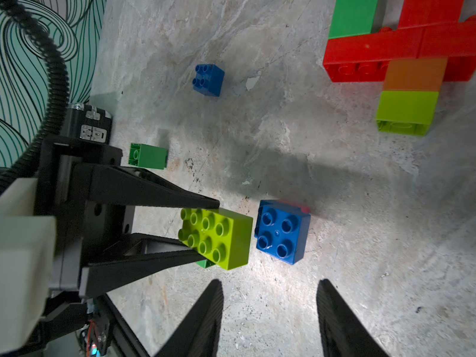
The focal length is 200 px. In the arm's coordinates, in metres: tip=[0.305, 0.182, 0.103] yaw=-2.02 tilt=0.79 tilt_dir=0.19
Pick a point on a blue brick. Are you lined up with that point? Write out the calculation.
Blue brick: pixel (282, 232)
Where the gripper would land if lowered vertically: (324, 251)
Gap right in the image ≈ -0.017 m
Gap up in the image ≈ 0.019 m
Image right, in the arm's axes = (cos(yaw), sin(yaw)) = (cos(-2.02), sin(-2.02)) = (-0.434, -0.901)
Image up, in the arm's axes = (-sin(yaw), cos(yaw)) = (0.901, -0.434)
Move = gap right · image right + gap up · image up = -0.017 · (-0.434, -0.901) + 0.019 · (0.901, -0.434) = (0.024, 0.007) m
Goal = tip + move = (0.305, 0.182) + (0.024, 0.007) = (0.329, 0.189) m
Length of the move = √(0.024² + 0.007²) = 0.025 m
Lined up (within 0.02 m)? 0.025 ≥ 0.02, so no
